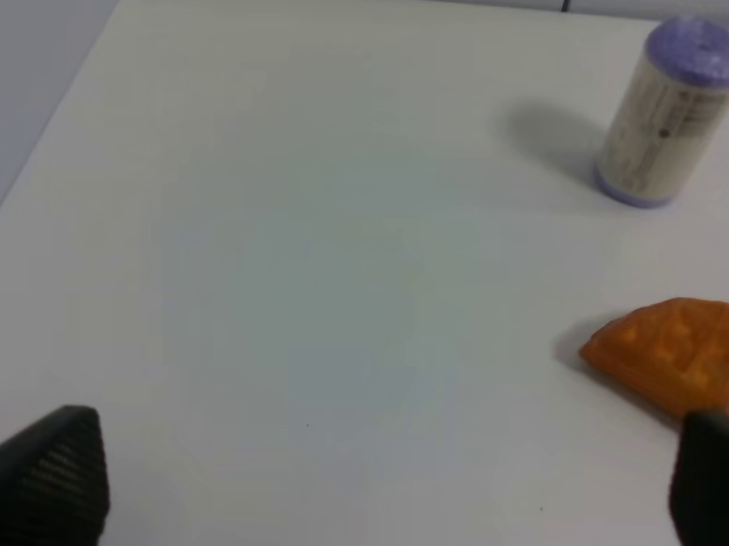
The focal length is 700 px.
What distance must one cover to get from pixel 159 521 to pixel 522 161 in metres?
0.359

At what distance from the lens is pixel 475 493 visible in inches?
14.86

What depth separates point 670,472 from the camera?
0.388 metres

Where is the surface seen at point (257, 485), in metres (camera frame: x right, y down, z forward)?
(-0.057, 0.113, 0.377)

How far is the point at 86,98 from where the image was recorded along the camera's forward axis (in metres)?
0.576

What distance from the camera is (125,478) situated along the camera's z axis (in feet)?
1.242

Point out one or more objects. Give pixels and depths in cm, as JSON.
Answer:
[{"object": "bakery", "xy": [669, 349], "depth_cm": 41.4}]

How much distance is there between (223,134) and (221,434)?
25.6cm

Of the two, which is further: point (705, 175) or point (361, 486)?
point (705, 175)

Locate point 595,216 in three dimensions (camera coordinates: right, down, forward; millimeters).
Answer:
(166, -40, 508)

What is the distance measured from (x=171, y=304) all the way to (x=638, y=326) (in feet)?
0.943

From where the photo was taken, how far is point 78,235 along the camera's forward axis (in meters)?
0.486

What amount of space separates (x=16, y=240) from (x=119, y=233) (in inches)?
2.67

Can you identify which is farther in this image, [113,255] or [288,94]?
[288,94]

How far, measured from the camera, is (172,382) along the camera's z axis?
416 mm

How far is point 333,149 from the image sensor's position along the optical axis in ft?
1.791

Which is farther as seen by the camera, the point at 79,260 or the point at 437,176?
the point at 437,176

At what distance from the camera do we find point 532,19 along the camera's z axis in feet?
2.169
